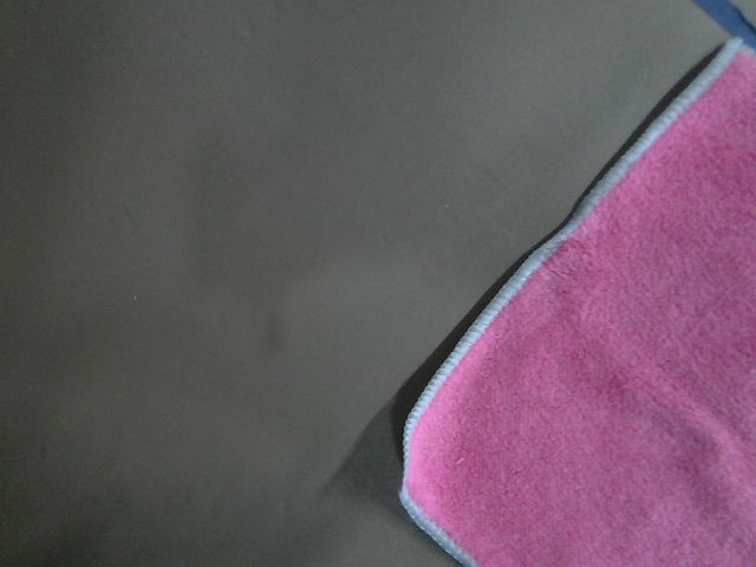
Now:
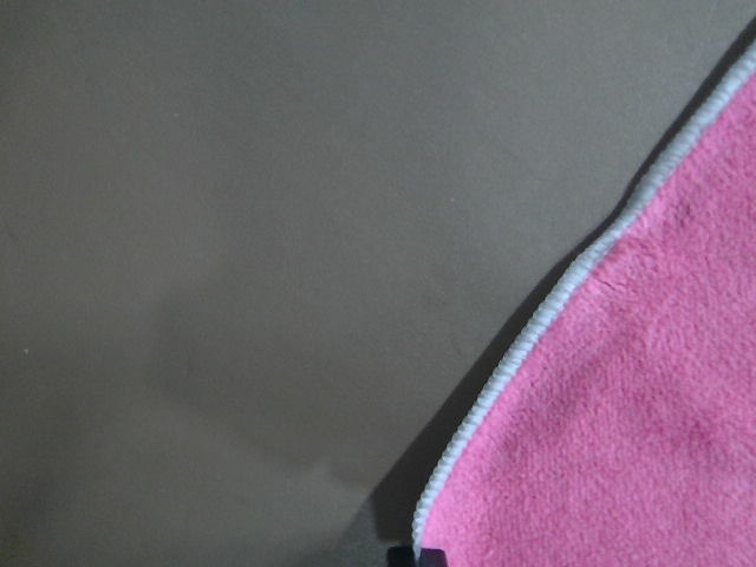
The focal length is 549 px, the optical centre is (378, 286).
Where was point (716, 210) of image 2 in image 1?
[637, 224]
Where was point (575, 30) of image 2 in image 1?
[543, 87]
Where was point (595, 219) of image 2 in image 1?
[550, 225]
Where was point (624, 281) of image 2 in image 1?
[567, 271]
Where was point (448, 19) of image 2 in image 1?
[451, 75]
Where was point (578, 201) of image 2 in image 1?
[538, 212]
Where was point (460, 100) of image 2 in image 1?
[456, 135]
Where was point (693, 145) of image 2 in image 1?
[622, 177]
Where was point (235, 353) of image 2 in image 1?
[285, 308]
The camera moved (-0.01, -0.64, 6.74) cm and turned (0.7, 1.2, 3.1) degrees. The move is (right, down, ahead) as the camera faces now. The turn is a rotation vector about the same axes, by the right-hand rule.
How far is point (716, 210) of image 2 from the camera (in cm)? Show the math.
In image 1: (637, 224)
Lens distortion: small
Corrected for the turn = (637, 224) rotated by (-0.7, -1.2, -3.1) degrees = (619, 218)
Disparity in x = 619 − 716 = -97 px
Pixels from centre = 619 − 378 = 241 px
Depth = (focal length × move right − pixels from centre × move ahead) ÷ disparity = (549 × (-0.01) − 241 × 6.74) ÷ (-97) = (-5.49 − 1624.34) ÷ (-97) = -1629.83 ÷ (-97) = 16.8 cm
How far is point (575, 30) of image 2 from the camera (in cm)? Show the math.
In image 1: (543, 87)
Lens distortion: small
Corrected for the turn = (543, 87) rotated by (-0.7, -1.2, -3.1) degrees = (519, 87)
Disparity in y = 87 − 30 = 57 px
Pixels from centre = 87 − 286 = -199 px
Depth = (focal length × move down − pixels from centre × move ahead) ÷ disparity = (549 × (-0.64) − (-199) × 6.74) ÷ 57 = (-351.36 − (-1341.26)) ÷ 57 = 989.9 ÷ 57 = 17.4 cm
